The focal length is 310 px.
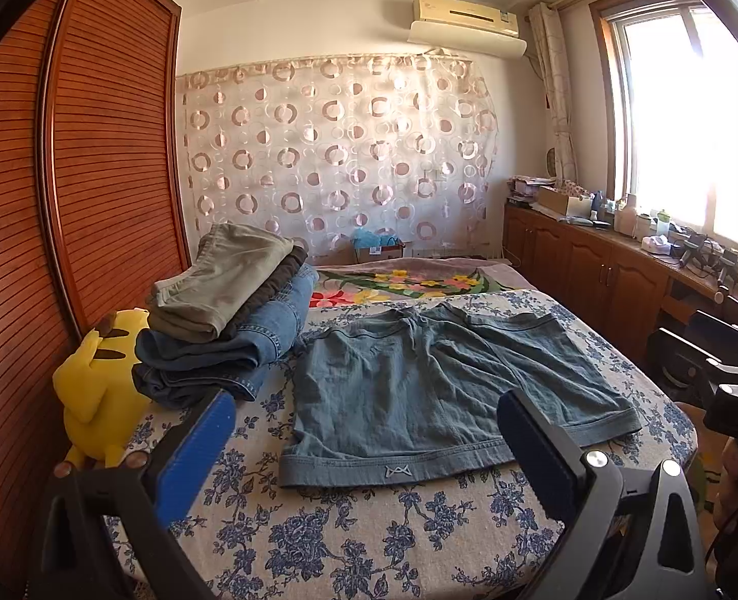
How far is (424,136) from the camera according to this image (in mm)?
1935

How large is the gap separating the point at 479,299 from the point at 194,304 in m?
0.475

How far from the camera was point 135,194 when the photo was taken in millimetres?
801

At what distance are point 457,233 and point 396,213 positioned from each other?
0.477 meters

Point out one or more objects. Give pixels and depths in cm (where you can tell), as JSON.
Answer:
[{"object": "blue-flowered bed cover", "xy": [318, 539], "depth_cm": 18.9}, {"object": "wooden slatted wardrobe", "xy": [64, 217]}, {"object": "yellow plush toy", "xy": [99, 385]}]

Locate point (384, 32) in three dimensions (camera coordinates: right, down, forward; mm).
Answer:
(109, -1869, 1596)

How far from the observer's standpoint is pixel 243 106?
5.625 ft

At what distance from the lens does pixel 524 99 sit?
185.4cm

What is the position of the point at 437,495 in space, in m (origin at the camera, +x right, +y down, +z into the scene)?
(0.058, 0.165, 0.224)

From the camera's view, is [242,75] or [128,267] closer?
[128,267]

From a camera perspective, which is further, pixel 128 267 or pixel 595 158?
pixel 595 158

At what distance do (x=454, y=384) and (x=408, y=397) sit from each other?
5.8cm

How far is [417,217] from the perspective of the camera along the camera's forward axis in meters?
2.171

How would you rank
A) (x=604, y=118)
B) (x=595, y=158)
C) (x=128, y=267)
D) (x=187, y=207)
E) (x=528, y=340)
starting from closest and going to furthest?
1. (x=528, y=340)
2. (x=128, y=267)
3. (x=604, y=118)
4. (x=595, y=158)
5. (x=187, y=207)

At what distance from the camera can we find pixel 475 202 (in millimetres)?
2138

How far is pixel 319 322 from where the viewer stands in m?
0.509

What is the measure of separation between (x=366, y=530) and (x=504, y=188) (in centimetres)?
242.3

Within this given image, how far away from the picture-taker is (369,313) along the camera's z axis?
21.12 inches
